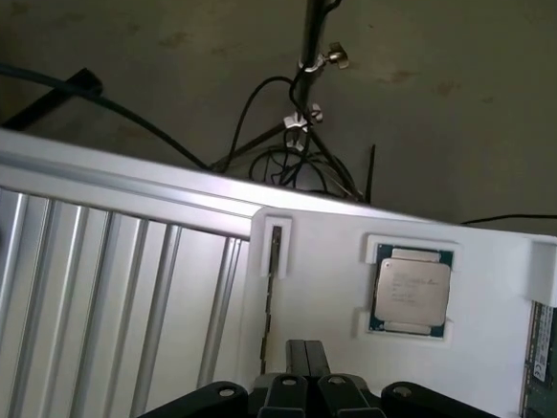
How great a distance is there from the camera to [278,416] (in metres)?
0.09

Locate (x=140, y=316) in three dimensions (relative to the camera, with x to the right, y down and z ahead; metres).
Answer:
(-0.091, 0.070, 0.245)

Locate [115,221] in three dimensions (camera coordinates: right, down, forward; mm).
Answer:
(-106, 8, 245)

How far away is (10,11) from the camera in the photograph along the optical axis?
1.10 meters

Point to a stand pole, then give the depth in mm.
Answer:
[312,34], 328 mm

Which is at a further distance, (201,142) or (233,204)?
(201,142)

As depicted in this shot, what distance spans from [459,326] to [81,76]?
1.12m

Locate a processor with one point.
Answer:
(412,292)

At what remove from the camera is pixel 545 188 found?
1.08m

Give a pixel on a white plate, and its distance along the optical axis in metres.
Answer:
(489,304), 0.234 metres

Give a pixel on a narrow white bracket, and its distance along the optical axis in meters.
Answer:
[286,250], 0.217 meters

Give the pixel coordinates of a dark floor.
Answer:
[470, 93]

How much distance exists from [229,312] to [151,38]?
1079mm

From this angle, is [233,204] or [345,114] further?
[345,114]

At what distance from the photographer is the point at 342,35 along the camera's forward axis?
109.7cm

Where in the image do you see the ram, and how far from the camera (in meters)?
(545, 356), 0.219 meters

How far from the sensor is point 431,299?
8.72 inches

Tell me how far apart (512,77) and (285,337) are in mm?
1191

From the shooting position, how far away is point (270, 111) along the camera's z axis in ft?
3.58

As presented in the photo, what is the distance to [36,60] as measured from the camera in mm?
1090

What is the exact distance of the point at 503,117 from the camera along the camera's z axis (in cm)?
108.9

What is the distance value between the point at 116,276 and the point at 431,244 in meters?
0.20
